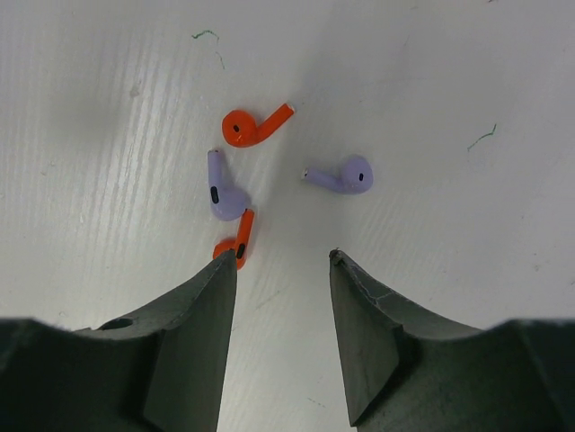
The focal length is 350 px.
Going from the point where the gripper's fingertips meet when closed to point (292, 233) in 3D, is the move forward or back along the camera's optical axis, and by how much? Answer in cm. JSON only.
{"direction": "forward", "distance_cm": 2.8}

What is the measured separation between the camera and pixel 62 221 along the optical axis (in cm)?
16.9

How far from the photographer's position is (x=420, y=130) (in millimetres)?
163

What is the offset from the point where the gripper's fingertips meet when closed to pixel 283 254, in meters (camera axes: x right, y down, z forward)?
(0.000, 0.002, 0.031)

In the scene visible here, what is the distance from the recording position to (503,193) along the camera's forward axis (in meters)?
0.176

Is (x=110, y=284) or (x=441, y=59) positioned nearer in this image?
(x=441, y=59)

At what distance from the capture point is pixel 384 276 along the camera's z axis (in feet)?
0.619

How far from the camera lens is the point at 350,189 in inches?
6.38

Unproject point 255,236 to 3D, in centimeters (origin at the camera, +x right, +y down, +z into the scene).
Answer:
(-1.6, 1.0, 17.7)

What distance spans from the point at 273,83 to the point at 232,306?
3.78 inches

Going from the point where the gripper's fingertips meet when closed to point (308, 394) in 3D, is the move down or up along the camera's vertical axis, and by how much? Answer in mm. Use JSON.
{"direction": "down", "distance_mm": 92}

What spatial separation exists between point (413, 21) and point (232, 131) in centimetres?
9.0

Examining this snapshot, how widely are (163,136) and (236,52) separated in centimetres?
4.9

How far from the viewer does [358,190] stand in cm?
16.2

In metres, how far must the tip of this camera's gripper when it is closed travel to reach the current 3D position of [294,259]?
0.033

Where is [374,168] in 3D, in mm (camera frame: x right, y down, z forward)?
(42, -23, 168)

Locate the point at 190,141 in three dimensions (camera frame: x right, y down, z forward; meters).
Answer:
(-0.044, -0.034, 0.159)

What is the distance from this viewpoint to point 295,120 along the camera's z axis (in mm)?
159

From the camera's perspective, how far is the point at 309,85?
6.07 inches

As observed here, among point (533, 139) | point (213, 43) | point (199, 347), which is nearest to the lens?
point (199, 347)

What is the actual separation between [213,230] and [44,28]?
4.30 inches

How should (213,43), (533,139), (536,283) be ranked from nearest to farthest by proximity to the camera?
1. (213,43)
2. (533,139)
3. (536,283)

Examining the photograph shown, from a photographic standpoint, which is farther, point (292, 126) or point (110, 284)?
point (110, 284)

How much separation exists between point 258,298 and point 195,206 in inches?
2.35

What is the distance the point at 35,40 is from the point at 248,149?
3.81 inches

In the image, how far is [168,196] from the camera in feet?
0.549

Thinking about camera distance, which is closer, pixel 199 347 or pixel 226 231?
pixel 199 347
